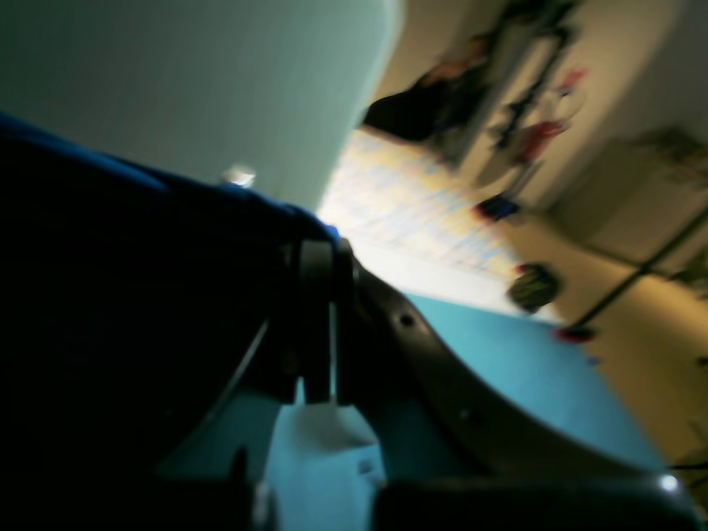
Estimate depth: the surface at <353, 424>. Round it. Spell it out. -> Fifty-one centimetres
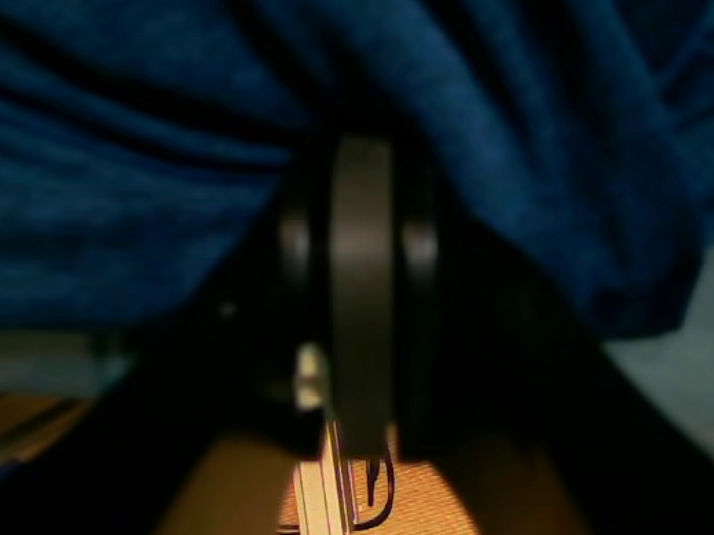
Estimate depth: the surface at <113, 191>. Round it. Spell it out. -> Thirteen centimetres
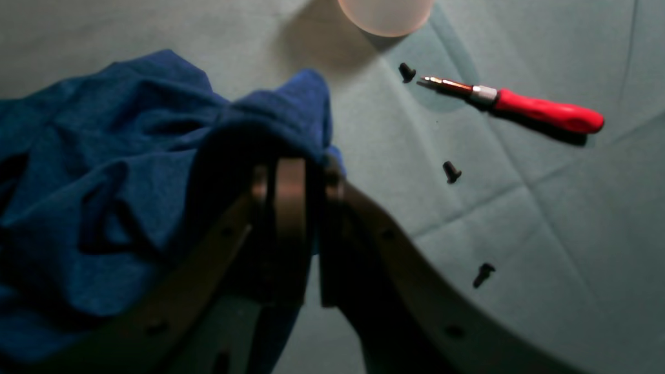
Estimate depth: the surface at <210, 31>. Round it. Spell it out. -> Twenty-eight centimetres
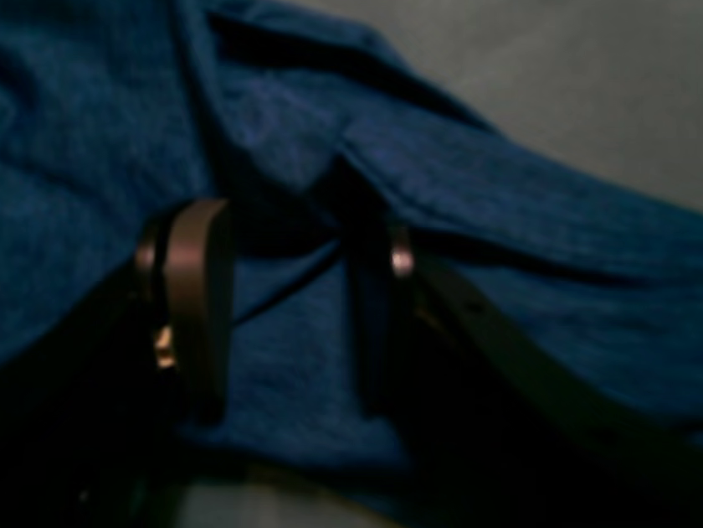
Estimate depth: the surface at <241, 301>. Round it. Spell it out. -> Ten centimetres
